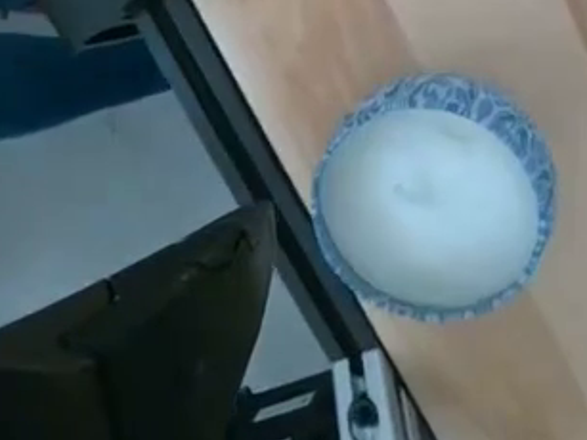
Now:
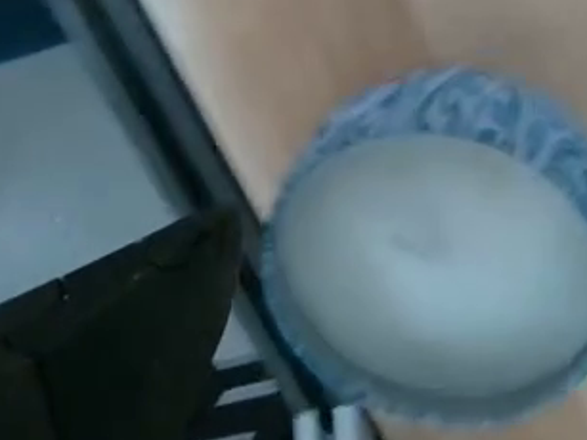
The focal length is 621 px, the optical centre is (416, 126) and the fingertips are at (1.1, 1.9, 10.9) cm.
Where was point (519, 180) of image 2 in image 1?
[473, 134]
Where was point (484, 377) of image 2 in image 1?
[466, 289]
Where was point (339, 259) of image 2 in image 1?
[361, 205]
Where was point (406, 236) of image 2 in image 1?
[405, 183]
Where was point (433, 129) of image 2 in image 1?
[418, 105]
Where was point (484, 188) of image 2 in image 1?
[452, 142]
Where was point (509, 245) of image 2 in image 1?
[472, 182]
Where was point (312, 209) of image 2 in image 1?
[342, 170]
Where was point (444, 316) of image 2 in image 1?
[434, 241]
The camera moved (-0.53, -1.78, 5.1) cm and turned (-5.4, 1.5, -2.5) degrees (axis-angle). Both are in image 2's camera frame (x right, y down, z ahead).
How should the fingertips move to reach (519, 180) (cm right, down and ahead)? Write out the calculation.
Same point in image 1: (473, 134)
Lens distortion: small
Corrected for the turn = (473, 134) rotated by (5.4, -1.5, 2.5) degrees = (458, 78)
Disparity in y = 78 - 180 = -102 px
Pixels from centre = 78 - 126 = -48 px
Depth = (focal length * move down - pixels from centre * move ahead) / disparity = (621 * (-1.78) - (-48) * 5.1) / (-102) = (-1105.38 - (-244.8)) / (-102) = -860.58 / (-102) = 8.4 cm
Right of the camera = (x - centre x) * depth / focal length = (519 - 416) * 8.4 / 621 = 1.4 cm
Down from the camera = (y - centre y) * depth / focal length = (180 - 126) * 8.4 / 621 = 0.7 cm
From the fingertips = (right, down, depth) - fingertips = (1.4, 0.7, 8.4) - (1.1, 1.9, 10.9) = (0.3, -1.2, -2.5) cm
Would the fingertips close on that exact spot? no
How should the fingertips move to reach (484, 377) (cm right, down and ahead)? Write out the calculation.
Same point in image 1: (466, 289)
Lens distortion: small
Corrected for the turn = (466, 289) rotated by (5.4, -1.5, 2.5) degrees = (443, 229)
Disparity in y = 229 - 377 = -148 px
Pixels from centre = 229 - 126 = 103 px
Depth = (focal length * move down - pixels from centre * move ahead) / disparity = (621 * (-1.78) - 103 * 5.1) / (-148) = (-1105.38 - 525.3) / (-148) = -1630.68 / (-148) = 11.0 cm
Right of the camera = (x - centre x) * depth / focal length = (484 - 416) * 11.0 / 621 = 1.2 cm
Down from the camera = (y - centre y) * depth / focal length = (377 - 126) * 11.0 / 621 = 4.4 cm
From the fingertips = (right, down, depth) - fingertips = (1.2, 4.4, 11.0) - (1.1, 1.9, 10.9) = (0.1, 2.5, 0.1) cm
Would the fingertips close on that exact spot? no
